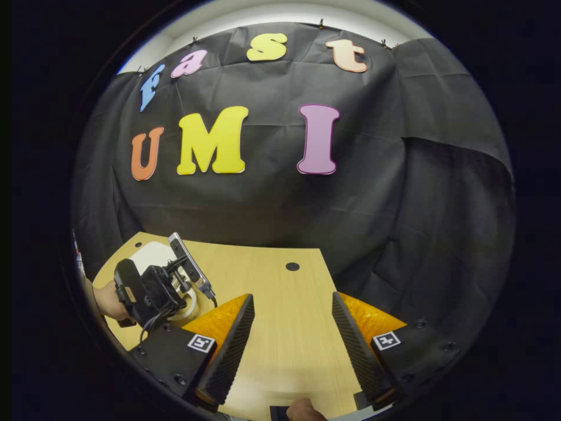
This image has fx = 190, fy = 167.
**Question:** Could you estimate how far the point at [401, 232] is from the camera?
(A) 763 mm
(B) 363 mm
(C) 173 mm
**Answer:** A

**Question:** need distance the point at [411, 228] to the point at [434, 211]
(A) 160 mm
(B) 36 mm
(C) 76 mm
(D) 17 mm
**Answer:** A

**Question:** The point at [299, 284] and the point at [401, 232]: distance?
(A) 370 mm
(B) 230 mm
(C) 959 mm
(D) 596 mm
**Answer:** D

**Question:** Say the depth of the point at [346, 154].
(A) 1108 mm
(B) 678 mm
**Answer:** B

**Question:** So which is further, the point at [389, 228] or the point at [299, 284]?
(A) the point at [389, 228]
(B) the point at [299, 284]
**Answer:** A

